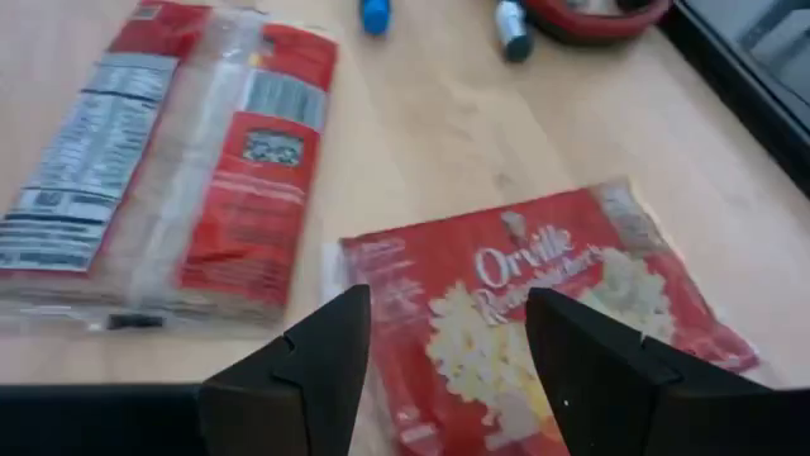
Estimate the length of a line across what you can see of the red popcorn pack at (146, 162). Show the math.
Real span ~ 10.1 cm
Endpoints: (49, 144), (307, 194)
Apparent span = sqrt((307 - 49)**2 + (194 - 144)**2) = 263 px
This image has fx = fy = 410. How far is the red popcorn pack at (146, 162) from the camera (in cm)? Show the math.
Depth = focal length * real span / apparent span = 410 * 10.1 / 263 = 15.7 cm
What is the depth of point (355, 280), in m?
0.162
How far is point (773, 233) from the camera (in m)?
0.234
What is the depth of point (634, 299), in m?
0.179
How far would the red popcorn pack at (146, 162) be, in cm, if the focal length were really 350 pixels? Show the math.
Depth = focal length * real span / apparent span = 350 * 10.1 / 263 = 13.4 cm
